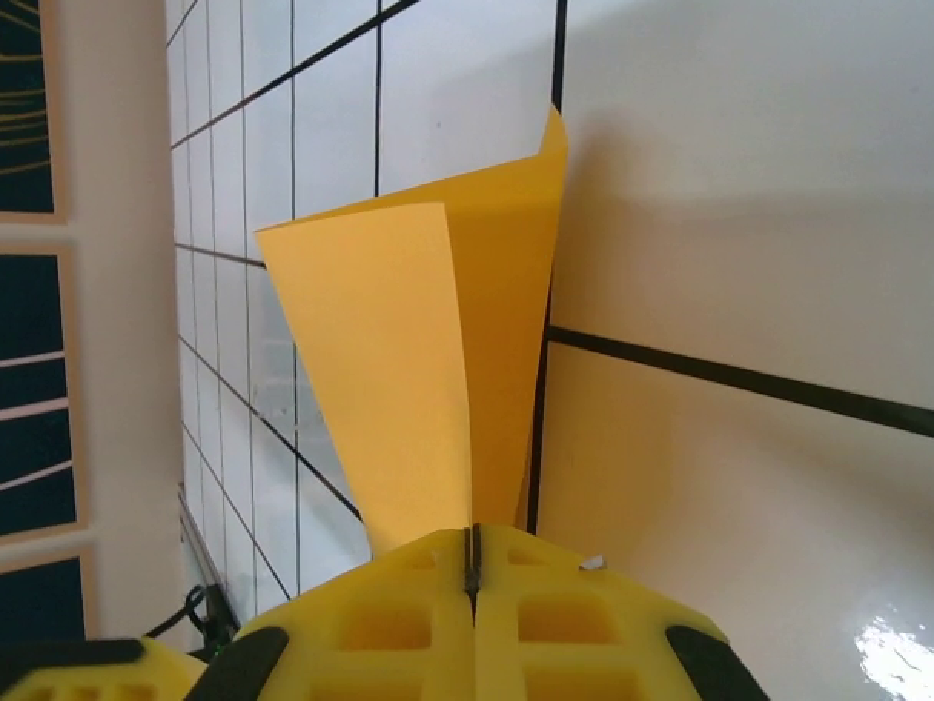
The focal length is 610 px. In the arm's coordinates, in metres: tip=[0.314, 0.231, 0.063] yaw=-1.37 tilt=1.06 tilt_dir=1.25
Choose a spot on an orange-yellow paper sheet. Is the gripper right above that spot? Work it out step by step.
Orange-yellow paper sheet: pixel (410, 289)
Going straight down, the gripper lands at: (693, 503)
Offset right in the image ≈ -0.035 m
Offset up in the image ≈ 0.045 m
Image right, in the arm's axes = (cos(yaw), sin(yaw)) = (cos(-1.37), sin(-1.37)) = (0.199, -0.980)
Image up, in the arm's axes = (-sin(yaw), cos(yaw)) = (0.980, 0.199)
Move = offset right · image right + offset up · image up = -0.035 · (0.199, -0.980) + 0.045 · (0.980, 0.199) = (0.037, 0.043) m
New position = tip + move = (0.314, 0.231) + (0.037, 0.043) = (0.351, 0.274) m
Length of the move = √(0.037² + 0.043²) = 0.057 m
Lined up (within 0.02 m)? 0.057 ≥ 0.02, so no
